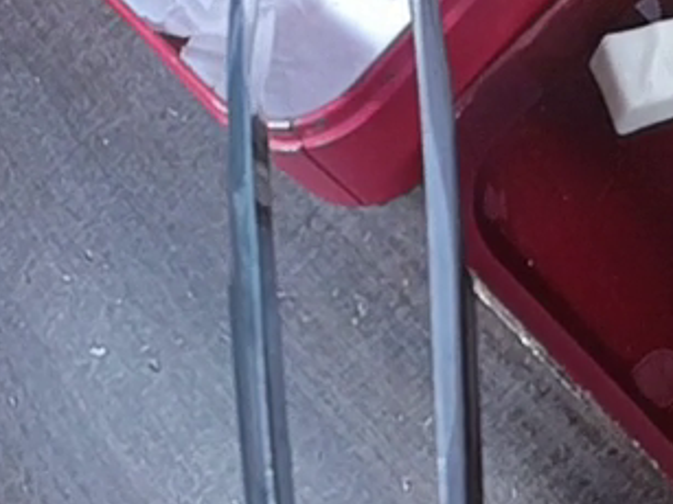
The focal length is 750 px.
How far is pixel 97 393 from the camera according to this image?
198mm

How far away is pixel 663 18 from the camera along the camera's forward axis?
0.549 feet

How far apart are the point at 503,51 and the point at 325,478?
0.110 meters

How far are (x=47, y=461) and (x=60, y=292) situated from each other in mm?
49

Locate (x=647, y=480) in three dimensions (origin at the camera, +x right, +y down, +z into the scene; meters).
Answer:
(0.072, 0.053, 0.157)

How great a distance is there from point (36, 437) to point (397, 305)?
11.3 centimetres

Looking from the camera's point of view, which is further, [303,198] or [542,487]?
[303,198]

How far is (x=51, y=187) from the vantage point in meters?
0.212

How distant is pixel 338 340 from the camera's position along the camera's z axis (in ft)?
0.597

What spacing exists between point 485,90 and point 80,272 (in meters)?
0.122

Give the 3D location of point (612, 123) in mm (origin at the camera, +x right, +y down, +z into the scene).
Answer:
(66, -31, 169)

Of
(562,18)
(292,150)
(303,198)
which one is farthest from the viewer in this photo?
(303,198)

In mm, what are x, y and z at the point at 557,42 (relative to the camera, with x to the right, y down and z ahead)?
(52, -49, 165)

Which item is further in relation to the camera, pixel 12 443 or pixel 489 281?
pixel 12 443

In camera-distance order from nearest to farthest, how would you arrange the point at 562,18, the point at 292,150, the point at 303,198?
the point at 292,150 → the point at 562,18 → the point at 303,198

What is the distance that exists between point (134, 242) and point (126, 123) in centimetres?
3.5

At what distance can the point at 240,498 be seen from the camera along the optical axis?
0.600ft

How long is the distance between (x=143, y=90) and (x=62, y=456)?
4.25 inches

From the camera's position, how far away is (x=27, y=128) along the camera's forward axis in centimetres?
21.8

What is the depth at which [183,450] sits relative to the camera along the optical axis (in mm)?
189

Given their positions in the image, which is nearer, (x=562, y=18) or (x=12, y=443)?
(x=562, y=18)

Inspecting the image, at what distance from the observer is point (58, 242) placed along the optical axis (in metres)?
0.209

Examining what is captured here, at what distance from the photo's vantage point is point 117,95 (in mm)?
210
